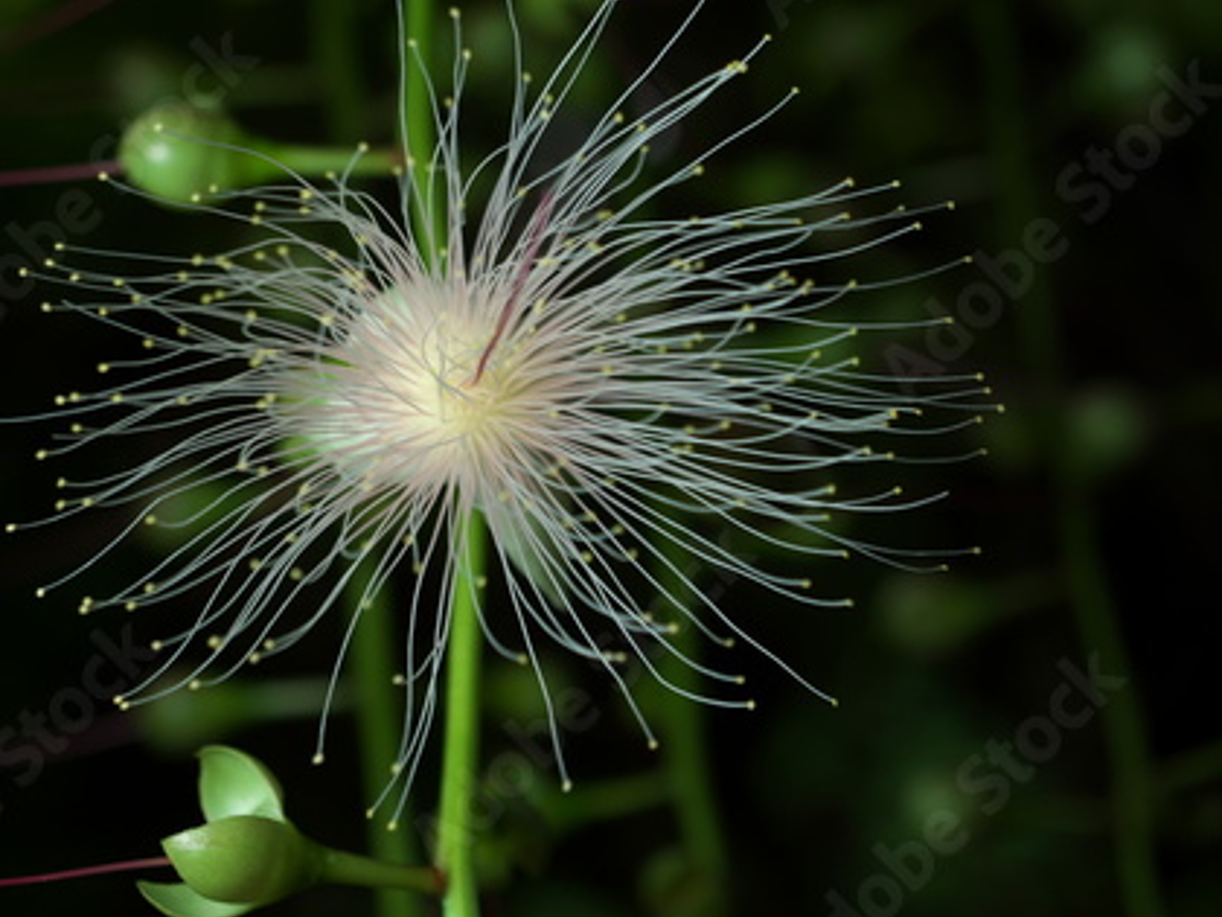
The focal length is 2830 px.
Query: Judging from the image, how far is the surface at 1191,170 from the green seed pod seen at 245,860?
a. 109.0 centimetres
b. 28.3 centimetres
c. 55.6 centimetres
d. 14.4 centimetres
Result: d.
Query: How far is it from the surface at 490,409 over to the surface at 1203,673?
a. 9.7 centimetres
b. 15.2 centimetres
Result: a.
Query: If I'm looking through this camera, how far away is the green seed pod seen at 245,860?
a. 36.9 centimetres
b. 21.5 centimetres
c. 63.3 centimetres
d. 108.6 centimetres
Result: b.
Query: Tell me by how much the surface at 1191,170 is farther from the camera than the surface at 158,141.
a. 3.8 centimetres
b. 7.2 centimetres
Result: b.
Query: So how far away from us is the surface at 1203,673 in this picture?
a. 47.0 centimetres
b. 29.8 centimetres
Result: b.
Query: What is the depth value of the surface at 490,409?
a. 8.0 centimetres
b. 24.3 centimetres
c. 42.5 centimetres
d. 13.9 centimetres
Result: b.
